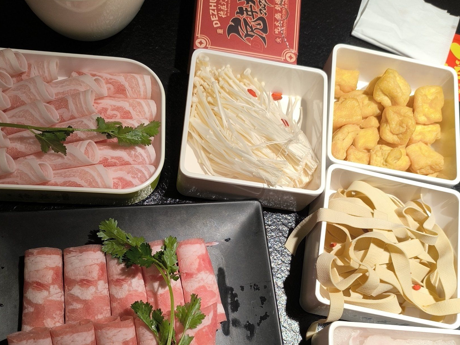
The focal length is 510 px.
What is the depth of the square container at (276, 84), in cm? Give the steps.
Opposite edges: (264, 59), (264, 206)
True size ≈ 15.2 cm
Apparent size = 206 - 59 = 147 px
Depth = focal length · true size / apparent size = 510 · 15.2 / 147 = 52.7 cm
